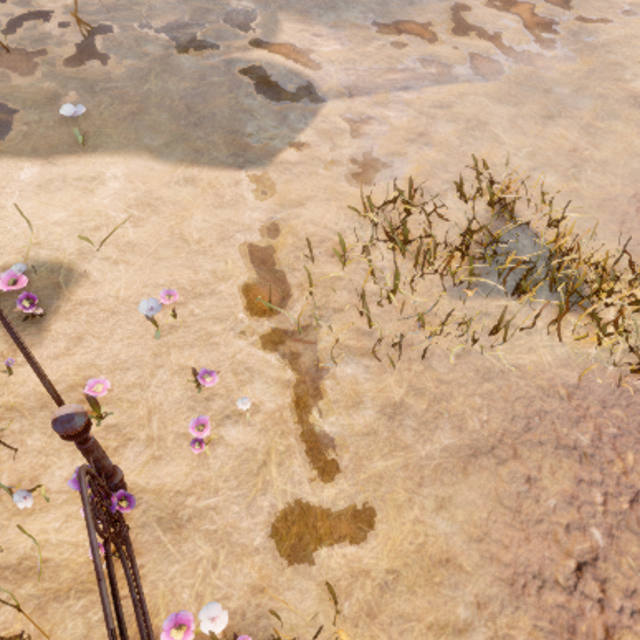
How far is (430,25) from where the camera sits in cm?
772

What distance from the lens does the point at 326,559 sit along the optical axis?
3071 mm

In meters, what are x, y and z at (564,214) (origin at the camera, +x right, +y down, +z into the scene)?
(2.22, -0.93, 4.78)

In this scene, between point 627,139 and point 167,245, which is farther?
point 627,139

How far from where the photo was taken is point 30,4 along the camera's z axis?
7.23m

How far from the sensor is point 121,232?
479cm

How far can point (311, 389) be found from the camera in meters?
3.87

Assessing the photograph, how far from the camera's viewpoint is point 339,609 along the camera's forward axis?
272cm

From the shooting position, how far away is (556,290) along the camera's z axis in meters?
4.49

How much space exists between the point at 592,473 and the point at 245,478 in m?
2.41

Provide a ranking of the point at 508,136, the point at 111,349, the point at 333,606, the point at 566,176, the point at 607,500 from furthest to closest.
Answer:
1. the point at 508,136
2. the point at 566,176
3. the point at 111,349
4. the point at 607,500
5. the point at 333,606

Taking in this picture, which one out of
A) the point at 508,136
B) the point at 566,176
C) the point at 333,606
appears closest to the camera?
the point at 333,606

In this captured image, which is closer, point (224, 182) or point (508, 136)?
point (224, 182)

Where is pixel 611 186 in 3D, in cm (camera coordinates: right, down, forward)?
(307, -138, 555)

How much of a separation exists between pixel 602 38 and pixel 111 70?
21.7 feet

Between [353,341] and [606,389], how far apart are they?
2.00 metres

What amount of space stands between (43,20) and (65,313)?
479 centimetres

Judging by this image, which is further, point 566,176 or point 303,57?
point 303,57

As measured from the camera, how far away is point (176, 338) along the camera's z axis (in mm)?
4075

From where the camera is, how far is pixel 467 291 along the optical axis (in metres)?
4.19

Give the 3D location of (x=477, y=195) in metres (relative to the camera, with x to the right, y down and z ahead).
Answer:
(1.57, -1.20, 5.31)

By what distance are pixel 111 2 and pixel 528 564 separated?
807 cm

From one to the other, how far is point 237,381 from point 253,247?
4.66ft
